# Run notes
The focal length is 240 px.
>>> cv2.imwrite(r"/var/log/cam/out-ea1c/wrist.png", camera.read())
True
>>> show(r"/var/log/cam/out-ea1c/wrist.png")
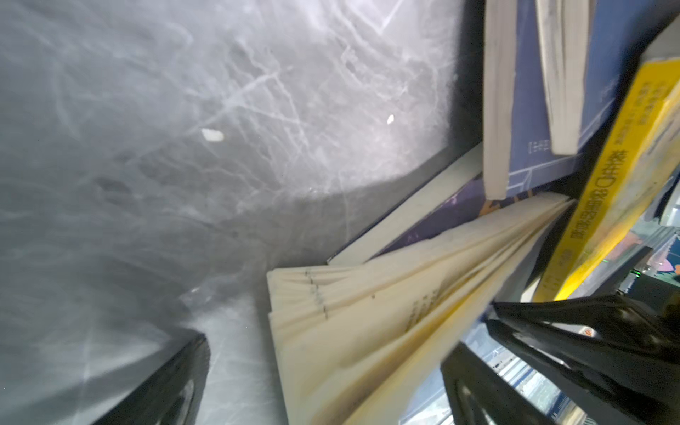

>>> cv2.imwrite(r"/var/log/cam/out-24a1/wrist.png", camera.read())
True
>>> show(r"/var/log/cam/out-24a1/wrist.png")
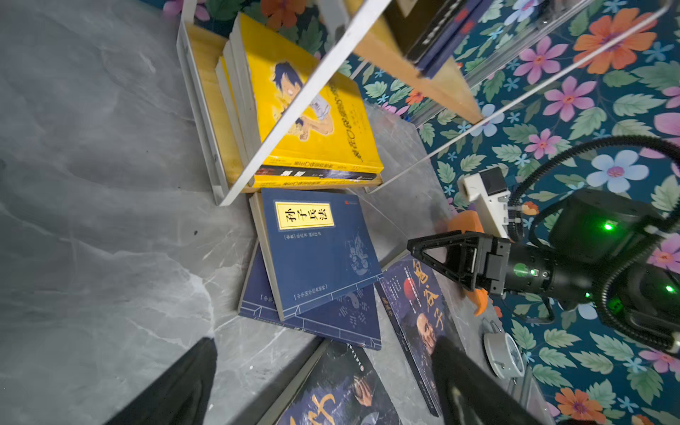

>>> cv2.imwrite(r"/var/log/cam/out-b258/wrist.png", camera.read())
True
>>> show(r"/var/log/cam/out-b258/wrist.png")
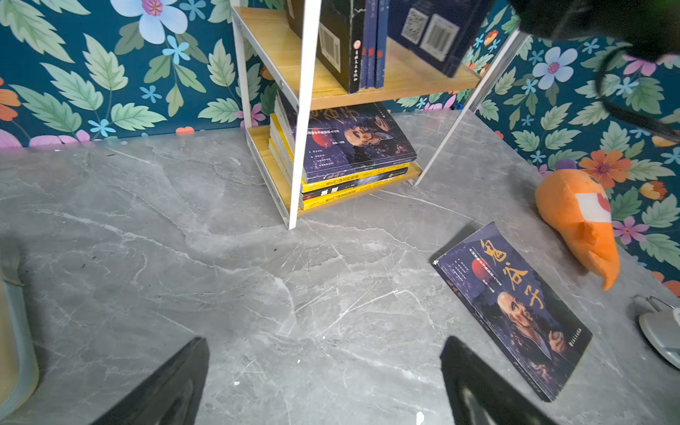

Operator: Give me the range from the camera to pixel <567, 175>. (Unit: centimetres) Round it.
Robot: About 47cm
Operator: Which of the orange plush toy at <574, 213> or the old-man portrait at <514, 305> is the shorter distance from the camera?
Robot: The old-man portrait
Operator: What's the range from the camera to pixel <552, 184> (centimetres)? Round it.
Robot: About 49cm
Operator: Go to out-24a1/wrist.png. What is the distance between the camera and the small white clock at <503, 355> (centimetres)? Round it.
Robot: About 51cm
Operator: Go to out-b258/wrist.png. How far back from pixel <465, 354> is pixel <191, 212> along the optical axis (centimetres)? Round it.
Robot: About 29cm
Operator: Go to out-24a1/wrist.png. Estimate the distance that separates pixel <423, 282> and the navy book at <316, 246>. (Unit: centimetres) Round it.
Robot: About 25cm
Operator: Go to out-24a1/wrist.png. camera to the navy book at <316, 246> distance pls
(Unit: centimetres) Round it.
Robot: About 29cm
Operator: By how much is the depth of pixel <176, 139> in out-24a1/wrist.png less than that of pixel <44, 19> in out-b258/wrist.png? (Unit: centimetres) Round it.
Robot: 5cm
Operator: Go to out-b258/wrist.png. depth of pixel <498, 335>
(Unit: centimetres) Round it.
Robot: About 34cm
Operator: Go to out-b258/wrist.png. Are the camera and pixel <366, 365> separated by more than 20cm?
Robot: Yes
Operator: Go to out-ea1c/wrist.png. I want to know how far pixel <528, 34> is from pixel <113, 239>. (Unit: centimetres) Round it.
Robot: About 15cm
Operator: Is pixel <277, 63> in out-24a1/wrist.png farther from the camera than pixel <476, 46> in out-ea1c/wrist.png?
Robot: Yes
